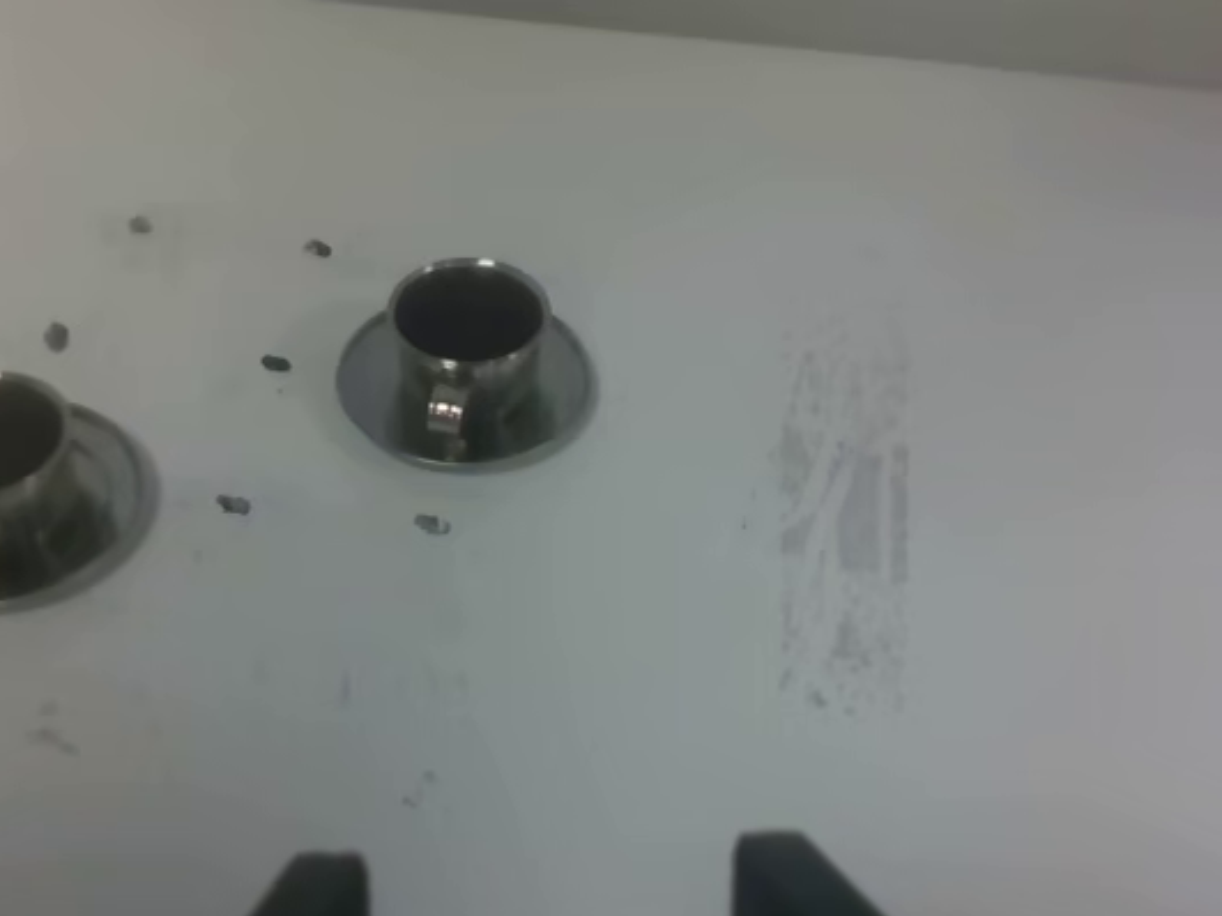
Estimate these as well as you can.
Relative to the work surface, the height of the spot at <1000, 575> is 0 centimetres.
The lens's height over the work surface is 36 centimetres.
